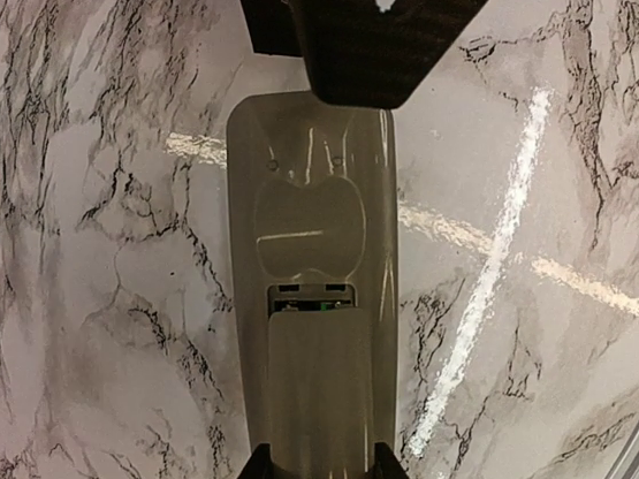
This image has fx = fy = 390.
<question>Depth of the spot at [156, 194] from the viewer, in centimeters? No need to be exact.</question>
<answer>Approx. 13 centimeters</answer>
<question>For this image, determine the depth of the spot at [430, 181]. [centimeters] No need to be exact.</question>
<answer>Approx. 12 centimeters</answer>
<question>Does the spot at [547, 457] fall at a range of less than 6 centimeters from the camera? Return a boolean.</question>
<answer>False</answer>
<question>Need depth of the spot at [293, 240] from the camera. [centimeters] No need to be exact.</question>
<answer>Approx. 10 centimeters</answer>
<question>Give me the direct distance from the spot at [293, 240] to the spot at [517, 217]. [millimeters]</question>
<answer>Approx. 75 millimeters</answer>
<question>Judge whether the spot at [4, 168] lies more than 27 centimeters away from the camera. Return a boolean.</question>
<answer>False</answer>
